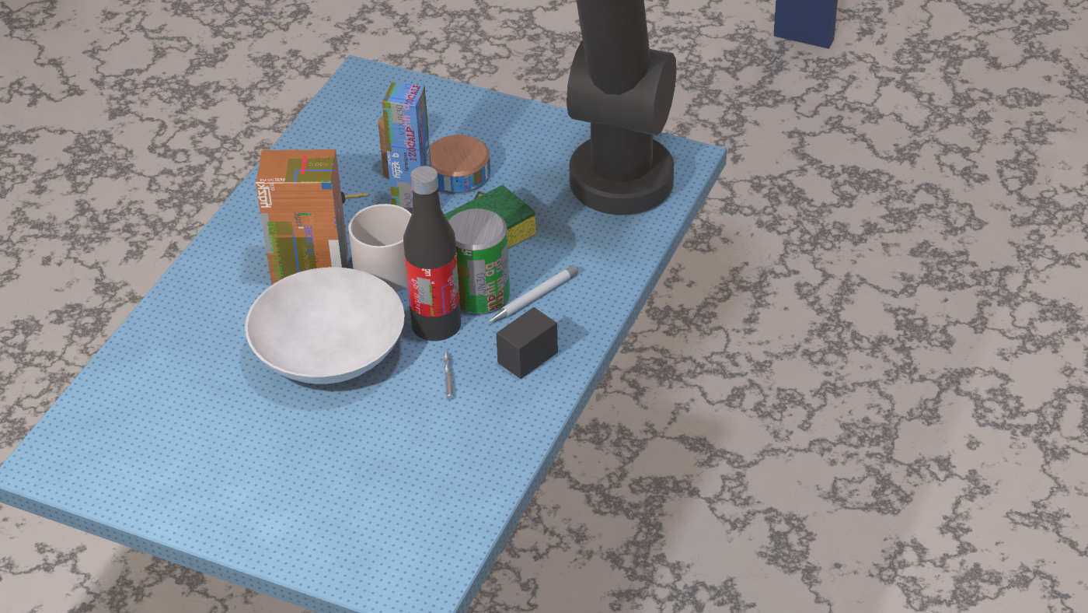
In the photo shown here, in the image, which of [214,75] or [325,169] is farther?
[214,75]

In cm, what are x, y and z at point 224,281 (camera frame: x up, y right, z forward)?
(3.1, -39.4, 244.3)

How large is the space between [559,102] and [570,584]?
116.0 cm

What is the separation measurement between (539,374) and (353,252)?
0.284 meters

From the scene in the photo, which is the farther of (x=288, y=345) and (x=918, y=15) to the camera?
(x=918, y=15)

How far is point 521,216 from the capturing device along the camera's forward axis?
2462mm

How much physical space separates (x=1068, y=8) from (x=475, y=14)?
1.179 metres

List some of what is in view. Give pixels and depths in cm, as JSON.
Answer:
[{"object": "box", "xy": [405, 138], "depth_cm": 241.3}, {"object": "bowl", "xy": [325, 324], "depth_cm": 237.5}]

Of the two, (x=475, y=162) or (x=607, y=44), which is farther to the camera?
(x=475, y=162)

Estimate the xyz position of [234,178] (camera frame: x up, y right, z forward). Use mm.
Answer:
(232, -563, 3601)

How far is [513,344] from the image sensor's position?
7.474ft

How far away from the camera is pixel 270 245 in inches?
94.12

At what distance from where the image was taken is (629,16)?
229.3 centimetres

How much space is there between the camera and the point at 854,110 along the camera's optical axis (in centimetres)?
370.7

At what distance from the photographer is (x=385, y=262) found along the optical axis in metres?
2.385

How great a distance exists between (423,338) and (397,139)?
251 millimetres

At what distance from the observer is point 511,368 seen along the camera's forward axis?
2.308 meters

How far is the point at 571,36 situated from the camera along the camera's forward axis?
3901 mm
